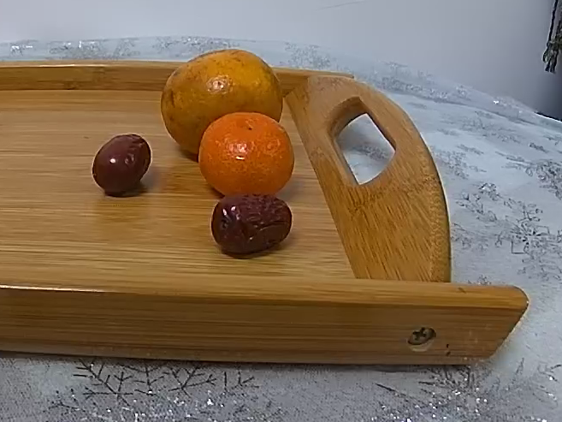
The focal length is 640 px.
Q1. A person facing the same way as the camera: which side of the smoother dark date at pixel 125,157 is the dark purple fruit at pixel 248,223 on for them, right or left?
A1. right

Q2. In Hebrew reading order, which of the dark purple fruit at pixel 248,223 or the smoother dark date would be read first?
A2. the dark purple fruit

